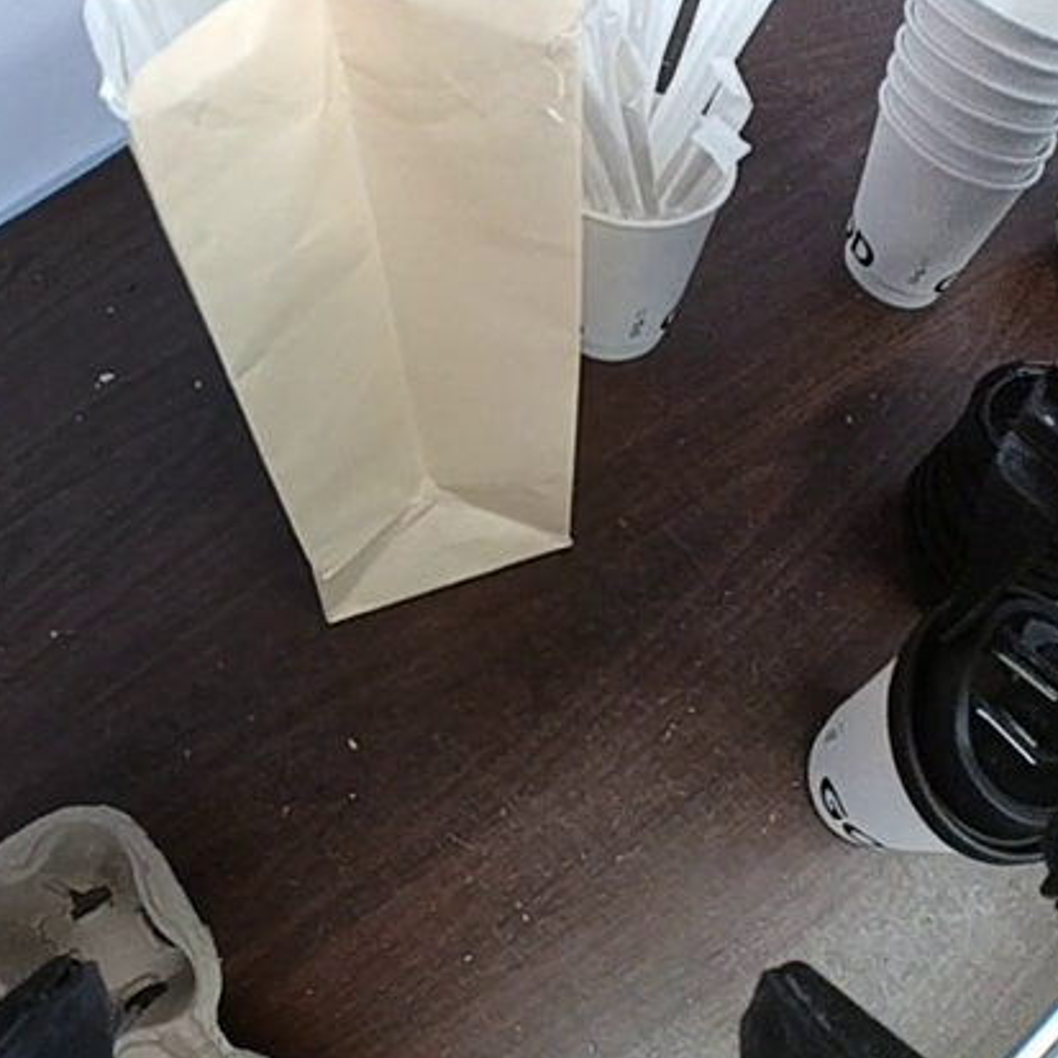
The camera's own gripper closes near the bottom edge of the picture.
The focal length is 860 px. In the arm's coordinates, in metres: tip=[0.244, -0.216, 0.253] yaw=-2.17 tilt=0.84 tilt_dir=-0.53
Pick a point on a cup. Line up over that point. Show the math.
Cup: at (923, 216)
Where the gripper would land: (478, 960)
Gap right in the image ≈ 0.224 m
Gap up in the image ≈ 0.305 m
Image right, in the arm's axes = (cos(yaw), sin(yaw)) = (cos(-2.17), sin(-2.17)) = (-0.564, -0.826)
Image up, in the arm's axes = (-sin(yaw), cos(yaw)) = (0.826, -0.564)
Move = gap right × image right + gap up × image up = 0.224 × (-0.564, -0.826) + 0.305 × (0.826, -0.564) = (0.126, -0.357) m
Target = tip + move = (0.244, -0.216) + (0.126, -0.357) = (0.370, -0.573) m
Length of the move = √(0.126² + (-0.357)²) = 0.379 m
Lined up before the move (within 0.02 m)? 0.379 ≥ 0.02, so no
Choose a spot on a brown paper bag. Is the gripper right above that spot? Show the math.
Brown paper bag: at (354, 137)
Where the gripper would land: (478, 960)
Gap right in the image ≈ -0.018 m
Gap up in the image ≈ 0.174 m
Image right, in the arm's axes = (cos(yaw), sin(yaw)) = (cos(-2.17), sin(-2.17)) = (-0.564, -0.826)
Image up, in the arm's axes = (-sin(yaw), cos(yaw)) = (0.826, -0.564)
Move = gap right × image right + gap up × image up = -0.018 × (-0.564, -0.826) + 0.174 × (0.826, -0.564) = (0.154, -0.083) m
Target = tip + move = (0.244, -0.216) + (0.154, -0.083) = (0.398, -0.299) m
Length of the move = √(0.154² + (-0.083)²) = 0.175 m
Lined up (within 0.02 m)? 0.175 ≥ 0.02, so no
